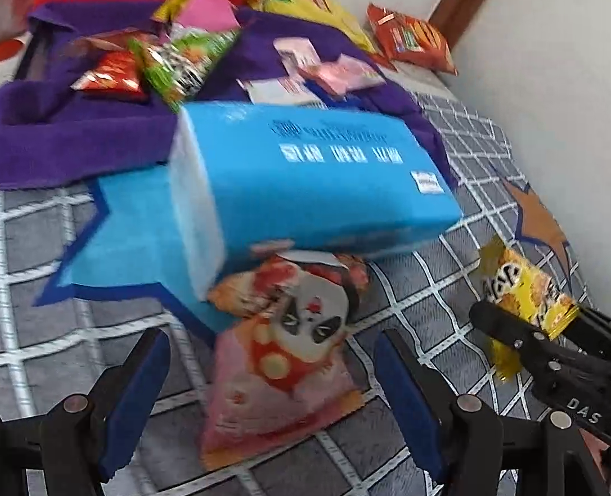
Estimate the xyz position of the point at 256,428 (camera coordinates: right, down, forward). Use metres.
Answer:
(-0.018, 0.073, 0.125)

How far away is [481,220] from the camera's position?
1.010 feet

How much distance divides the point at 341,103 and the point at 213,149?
17.7 centimetres

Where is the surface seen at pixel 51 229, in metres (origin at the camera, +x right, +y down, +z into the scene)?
(-0.130, -0.009, 0.143)

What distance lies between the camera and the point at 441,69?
1.795 ft

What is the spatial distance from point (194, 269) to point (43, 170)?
0.328ft

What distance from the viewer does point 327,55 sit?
1.153 ft

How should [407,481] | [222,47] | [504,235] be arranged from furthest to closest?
[504,235] → [222,47] → [407,481]

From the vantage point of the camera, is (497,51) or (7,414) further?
(497,51)

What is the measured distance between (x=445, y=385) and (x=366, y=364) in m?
0.10

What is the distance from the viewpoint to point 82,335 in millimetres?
128

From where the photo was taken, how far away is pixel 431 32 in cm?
51.7

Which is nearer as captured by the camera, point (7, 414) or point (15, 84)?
point (7, 414)

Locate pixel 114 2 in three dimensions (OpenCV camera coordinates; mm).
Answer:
(-174, -235, 229)

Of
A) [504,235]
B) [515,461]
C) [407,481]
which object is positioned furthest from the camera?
[504,235]

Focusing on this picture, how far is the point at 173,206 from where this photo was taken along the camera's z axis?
0.18m

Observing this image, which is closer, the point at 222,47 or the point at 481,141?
the point at 222,47

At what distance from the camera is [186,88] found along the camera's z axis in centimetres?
20.0

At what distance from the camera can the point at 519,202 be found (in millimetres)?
377

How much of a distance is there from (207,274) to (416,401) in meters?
0.10

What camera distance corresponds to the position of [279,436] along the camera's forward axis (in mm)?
138

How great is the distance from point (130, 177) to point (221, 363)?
0.402 ft

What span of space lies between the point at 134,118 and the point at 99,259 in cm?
7.6
